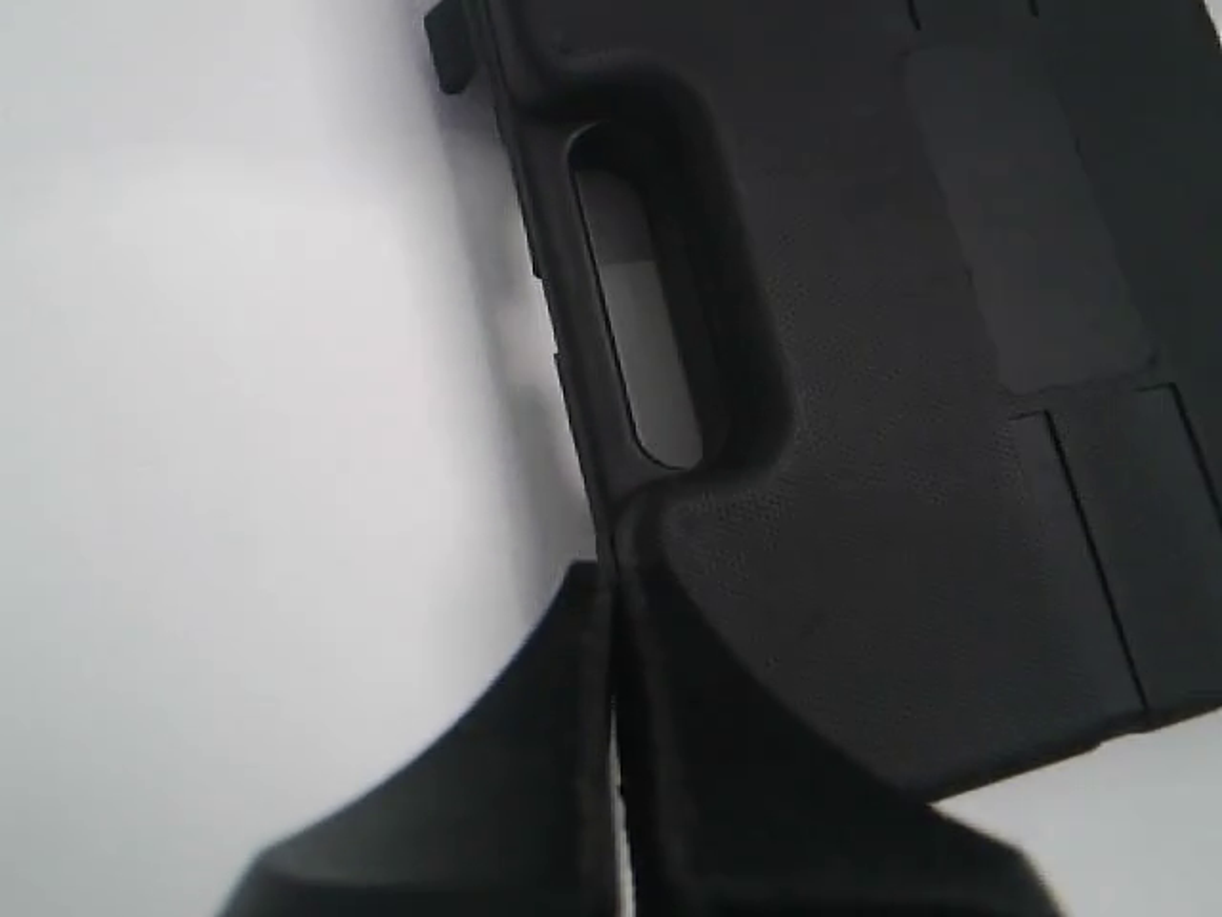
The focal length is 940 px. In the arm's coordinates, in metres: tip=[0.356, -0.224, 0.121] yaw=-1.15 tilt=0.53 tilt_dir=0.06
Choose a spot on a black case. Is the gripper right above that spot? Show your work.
Black case: pixel (936, 214)
Spot straight below the gripper: (506, 599)
Gap right in the image ≈ 0.104 m
Gap up in the image ≈ 0.100 m
Image right, in the arm's axes = (cos(yaw), sin(yaw)) = (cos(-1.15), sin(-1.15)) = (0.408, -0.913)
Image up, in the arm's axes = (-sin(yaw), cos(yaw)) = (0.913, 0.408)
Move = gap right · image right + gap up · image up = 0.104 · (0.408, -0.913) + 0.100 · (0.913, 0.408) = (0.134, -0.054) m
Goal = tip + move = (0.356, -0.224) + (0.134, -0.054) = (0.490, -0.278) m
Distance to move = √(0.134² + (-0.054)²) = 0.144 m
Lined up (within 0.02 m)? 0.144 ≥ 0.02, so no
